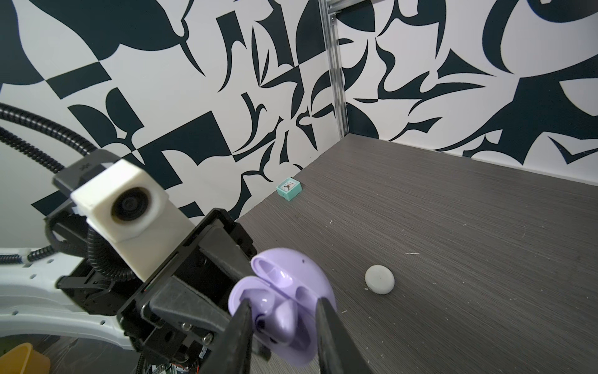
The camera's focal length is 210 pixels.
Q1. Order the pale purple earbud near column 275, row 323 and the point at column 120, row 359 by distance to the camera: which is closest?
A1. The pale purple earbud near column 275, row 323

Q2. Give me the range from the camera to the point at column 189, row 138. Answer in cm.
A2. 57.5cm

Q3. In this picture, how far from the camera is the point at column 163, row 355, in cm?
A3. 14.8cm

